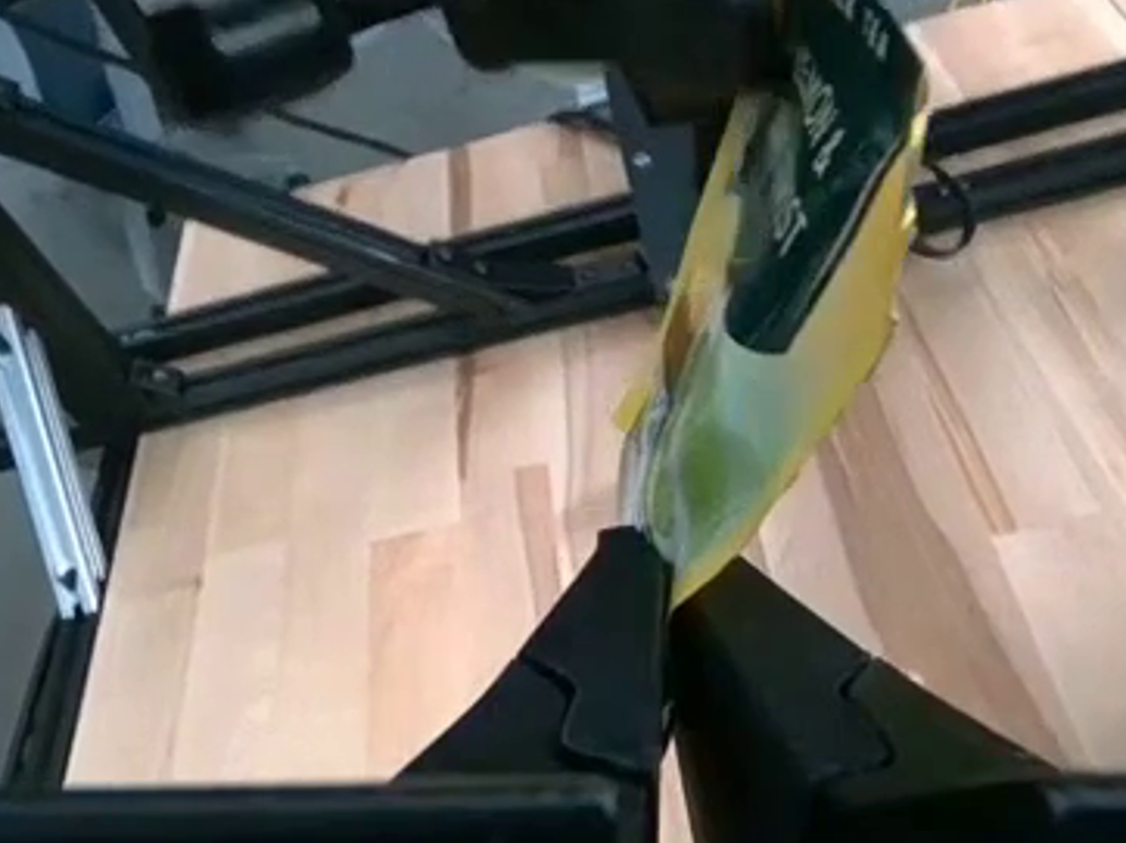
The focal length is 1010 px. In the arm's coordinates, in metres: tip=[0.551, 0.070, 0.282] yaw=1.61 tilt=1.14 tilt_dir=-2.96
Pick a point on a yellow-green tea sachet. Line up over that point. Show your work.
Yellow-green tea sachet: pixel (788, 206)
Where the gripper would land: (671, 568)
Offset right in the image: about 0.020 m
Offset up in the image: about 0.019 m
Image right, in the arm's axes = (cos(yaw), sin(yaw)) = (cos(1.61), sin(1.61)) = (-0.039, 0.999)
Image up, in the arm's axes = (-sin(yaw), cos(yaw)) = (-0.999, -0.039)
Move = offset right * image right + offset up * image up = 0.020 * (-0.039, 0.999) + 0.019 * (-0.999, -0.039) = (-0.020, 0.019) m
New position = tip + move = (0.551, 0.070) + (-0.020, 0.019) = (0.531, 0.089) m
Length of the move = sqrt((-0.020)^2 + 0.019^2) = 0.028 m
Lined up already (within 0.02 m)? 0.028 >= 0.02, so no
